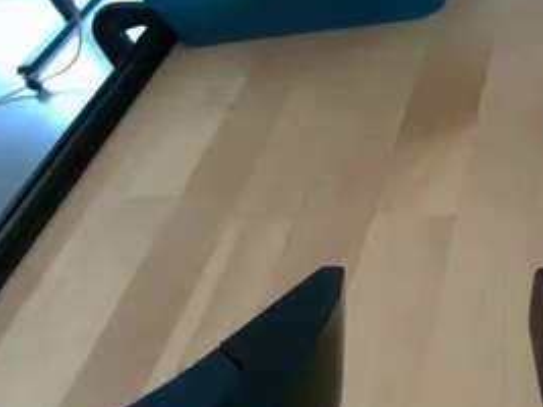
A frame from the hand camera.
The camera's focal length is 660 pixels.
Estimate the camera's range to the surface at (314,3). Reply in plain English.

The depth is 49.2 cm.

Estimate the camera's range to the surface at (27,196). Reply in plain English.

The depth is 48.4 cm.

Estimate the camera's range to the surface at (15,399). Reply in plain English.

The depth is 37.9 cm.

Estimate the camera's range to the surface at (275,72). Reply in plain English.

The depth is 50.0 cm.

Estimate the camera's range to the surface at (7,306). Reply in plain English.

The depth is 43.7 cm.

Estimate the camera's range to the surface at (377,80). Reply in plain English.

The depth is 44.1 cm.

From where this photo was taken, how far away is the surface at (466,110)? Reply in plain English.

Depth: 38.3 cm.

